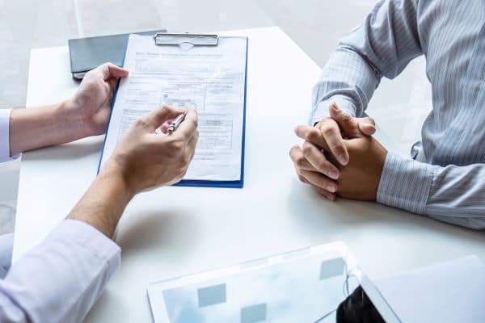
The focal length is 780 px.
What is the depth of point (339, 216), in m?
1.225
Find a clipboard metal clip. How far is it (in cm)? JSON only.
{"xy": [186, 39], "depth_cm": 150.8}
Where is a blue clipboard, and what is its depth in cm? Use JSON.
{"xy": [242, 141], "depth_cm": 133.9}
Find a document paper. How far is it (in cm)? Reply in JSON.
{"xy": [183, 91], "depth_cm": 140.2}
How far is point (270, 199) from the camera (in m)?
1.249
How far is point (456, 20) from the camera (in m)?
1.357
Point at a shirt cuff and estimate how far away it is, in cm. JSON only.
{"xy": [89, 241], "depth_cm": 109.6}
